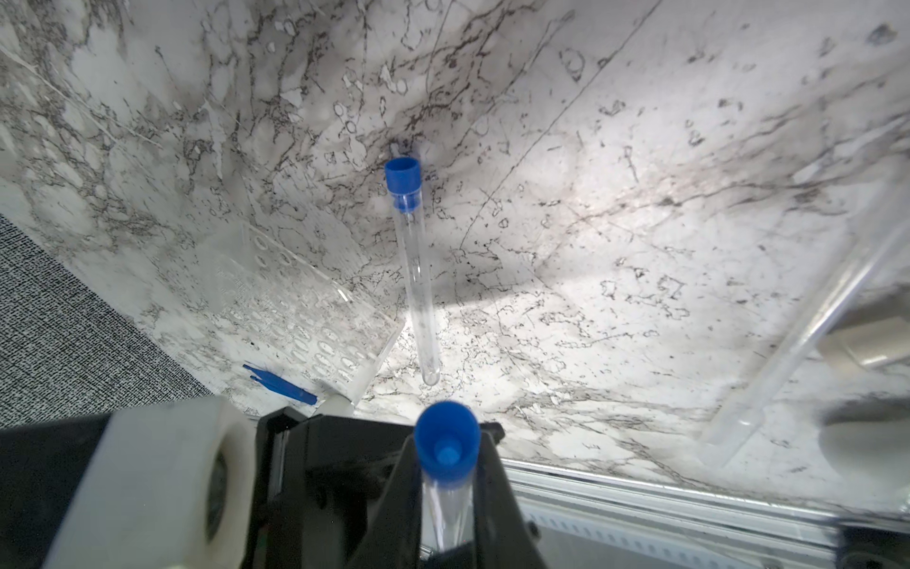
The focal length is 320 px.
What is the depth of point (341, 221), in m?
0.18
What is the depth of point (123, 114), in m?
0.20
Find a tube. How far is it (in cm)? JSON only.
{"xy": [403, 169], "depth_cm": 13.5}
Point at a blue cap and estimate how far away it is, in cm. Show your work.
Location: (447, 431)
Endpoints: (417, 448), (480, 434)
Apparent span = sqrt((480 - 417)^2 + (448 - 434)^2) = 65 px
Physical span: about 1.6 cm
Distance = focal length * physical span / apparent span = 320 * 1.6 / 65 = 7.9 cm
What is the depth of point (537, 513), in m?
0.33
